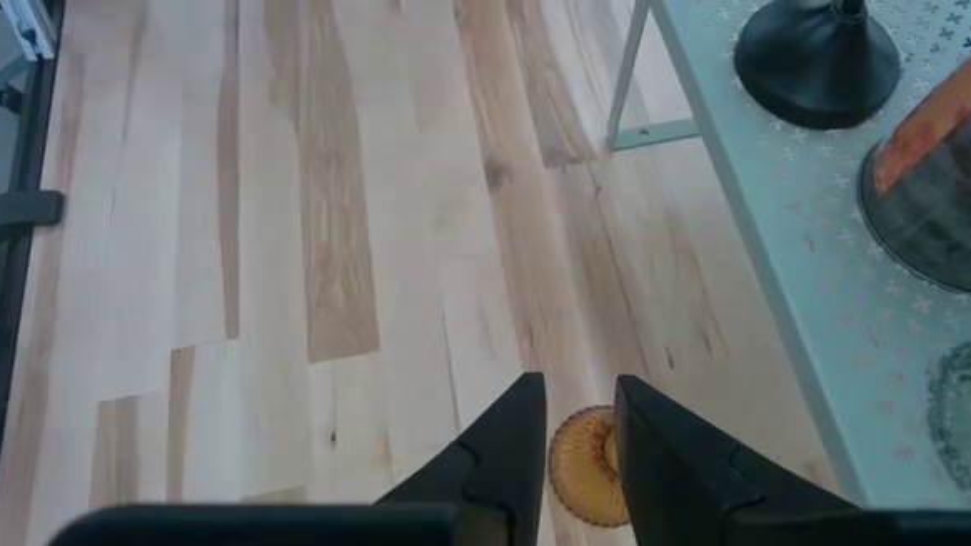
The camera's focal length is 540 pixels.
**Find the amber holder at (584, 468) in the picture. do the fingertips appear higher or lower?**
higher

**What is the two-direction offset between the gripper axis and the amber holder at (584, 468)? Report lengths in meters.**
right by 0.021 and down by 0.148

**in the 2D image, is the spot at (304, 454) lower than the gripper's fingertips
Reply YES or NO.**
YES

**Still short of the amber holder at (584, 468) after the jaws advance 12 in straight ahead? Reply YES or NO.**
NO

